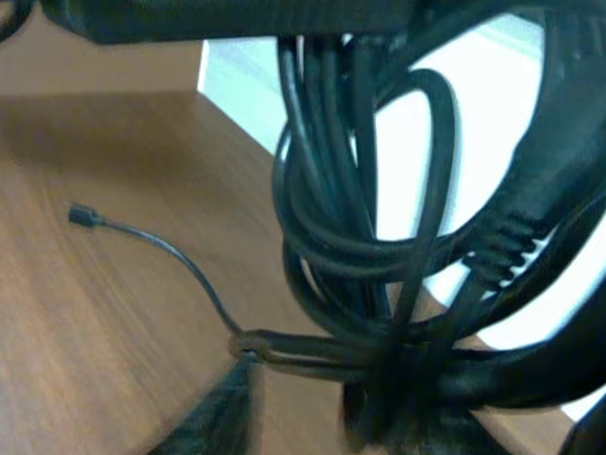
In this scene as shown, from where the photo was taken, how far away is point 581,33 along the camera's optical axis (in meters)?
0.07

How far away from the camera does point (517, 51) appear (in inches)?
20.70

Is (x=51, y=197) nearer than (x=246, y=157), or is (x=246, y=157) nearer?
(x=51, y=197)

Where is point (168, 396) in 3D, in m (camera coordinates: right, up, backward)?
(-0.133, -0.169, -0.472)

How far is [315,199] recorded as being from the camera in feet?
0.39

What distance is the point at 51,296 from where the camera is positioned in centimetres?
53.7

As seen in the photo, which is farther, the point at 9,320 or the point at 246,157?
the point at 246,157

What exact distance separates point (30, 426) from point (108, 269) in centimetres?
20.9

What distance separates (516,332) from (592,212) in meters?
0.59

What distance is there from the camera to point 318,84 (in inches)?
4.41

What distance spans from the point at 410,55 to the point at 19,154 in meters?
0.79

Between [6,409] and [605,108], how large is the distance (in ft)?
1.67

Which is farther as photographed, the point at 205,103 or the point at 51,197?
the point at 205,103

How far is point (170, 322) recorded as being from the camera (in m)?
0.55

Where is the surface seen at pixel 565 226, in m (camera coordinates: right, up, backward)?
(0.047, 0.000, -0.078)

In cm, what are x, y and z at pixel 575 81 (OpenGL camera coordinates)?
(4.6, 2.5, -7.4)

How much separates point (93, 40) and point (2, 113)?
85.8 centimetres

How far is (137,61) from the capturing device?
97.7 centimetres

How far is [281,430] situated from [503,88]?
471 mm

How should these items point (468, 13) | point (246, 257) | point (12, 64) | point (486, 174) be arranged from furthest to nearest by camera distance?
point (12, 64) → point (246, 257) → point (486, 174) → point (468, 13)

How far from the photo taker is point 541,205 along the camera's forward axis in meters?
0.08

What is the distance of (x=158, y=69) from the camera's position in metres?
1.02

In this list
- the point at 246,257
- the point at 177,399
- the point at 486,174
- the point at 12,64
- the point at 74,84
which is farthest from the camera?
the point at 74,84
